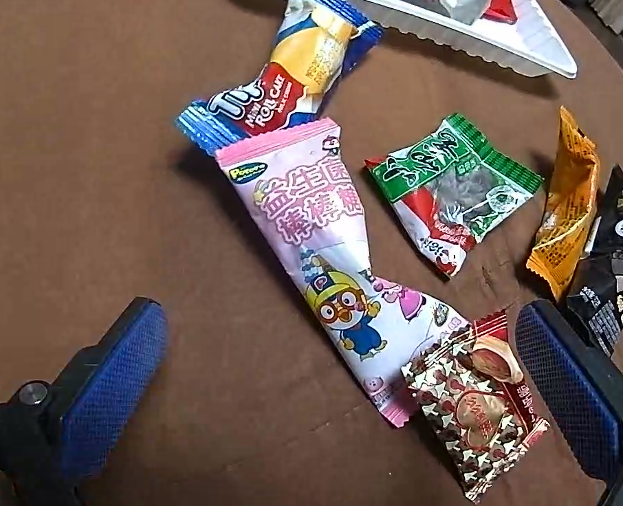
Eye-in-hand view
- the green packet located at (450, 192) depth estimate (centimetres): 21
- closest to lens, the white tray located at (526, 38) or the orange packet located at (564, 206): orange packet
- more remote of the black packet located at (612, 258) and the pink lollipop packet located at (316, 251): black packet
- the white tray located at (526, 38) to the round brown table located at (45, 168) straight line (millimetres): 411
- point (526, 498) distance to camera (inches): 7
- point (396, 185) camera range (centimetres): 21
